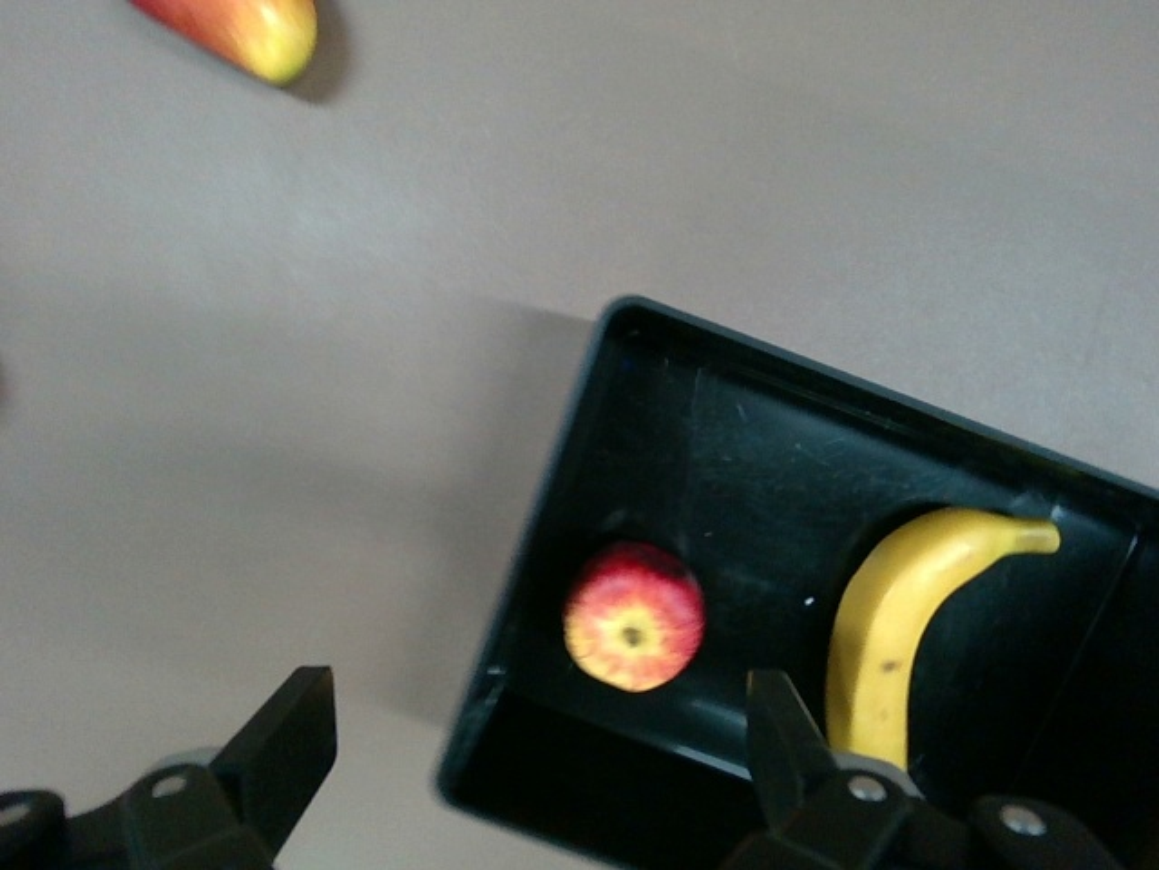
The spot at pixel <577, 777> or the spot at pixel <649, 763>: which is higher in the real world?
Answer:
the spot at pixel <577, 777>
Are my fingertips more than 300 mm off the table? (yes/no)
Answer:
no
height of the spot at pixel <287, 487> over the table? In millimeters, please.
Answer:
0 mm
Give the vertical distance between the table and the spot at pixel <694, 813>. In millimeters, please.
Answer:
45 mm
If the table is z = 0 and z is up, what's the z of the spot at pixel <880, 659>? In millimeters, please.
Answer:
40 mm
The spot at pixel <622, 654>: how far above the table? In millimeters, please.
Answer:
69 mm
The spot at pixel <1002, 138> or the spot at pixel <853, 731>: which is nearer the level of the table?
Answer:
the spot at pixel <1002, 138>
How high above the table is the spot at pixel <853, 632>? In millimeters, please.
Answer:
30 mm
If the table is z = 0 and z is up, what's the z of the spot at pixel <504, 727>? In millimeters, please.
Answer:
35 mm
